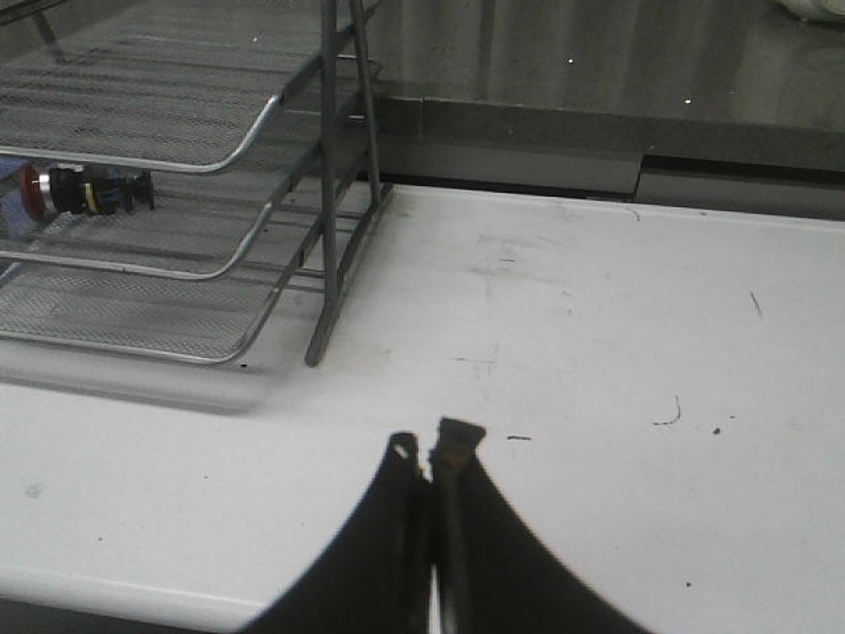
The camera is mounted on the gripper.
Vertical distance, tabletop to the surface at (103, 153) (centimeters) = 15.5
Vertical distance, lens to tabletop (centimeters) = 31.6
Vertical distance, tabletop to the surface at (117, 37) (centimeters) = 15.7
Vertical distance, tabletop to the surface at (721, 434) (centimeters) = 0.0
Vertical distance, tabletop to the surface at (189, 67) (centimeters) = 15.7
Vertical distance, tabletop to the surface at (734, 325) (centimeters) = 0.0
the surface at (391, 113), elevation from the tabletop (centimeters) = 8.2
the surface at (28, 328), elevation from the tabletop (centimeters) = 2.6
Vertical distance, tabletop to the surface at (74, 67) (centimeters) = 15.6
